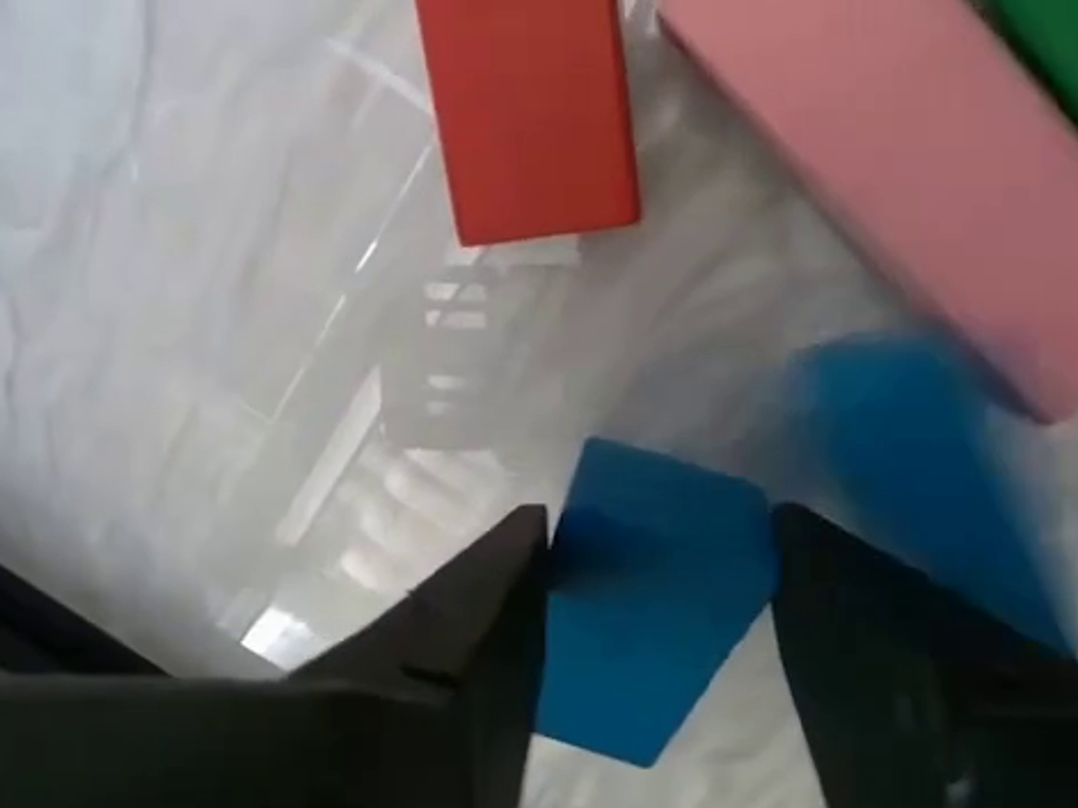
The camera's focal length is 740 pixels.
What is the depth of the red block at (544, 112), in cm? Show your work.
True size ≈ 2.3 cm
Edges: (439, 124), (627, 103)
Size in pixels = √((627 - 439)² + (124 - 103)²) = 189 px
Distance from the camera = focal length · true size / size in pixels = 740 · 2.3 / 189 = 9.0 cm
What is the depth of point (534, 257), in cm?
11.0
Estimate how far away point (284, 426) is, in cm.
12.4
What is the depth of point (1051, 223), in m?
0.085
